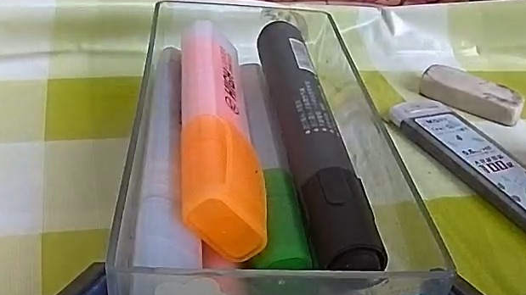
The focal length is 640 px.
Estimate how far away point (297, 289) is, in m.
0.12
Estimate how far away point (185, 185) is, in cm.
16.0
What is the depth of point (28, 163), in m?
0.22
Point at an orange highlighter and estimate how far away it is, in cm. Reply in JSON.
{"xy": [219, 166], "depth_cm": 16.4}
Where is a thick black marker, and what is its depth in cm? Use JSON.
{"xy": [342, 228], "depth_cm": 15.6}
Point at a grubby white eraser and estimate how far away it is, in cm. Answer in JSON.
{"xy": [450, 86], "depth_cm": 30.0}
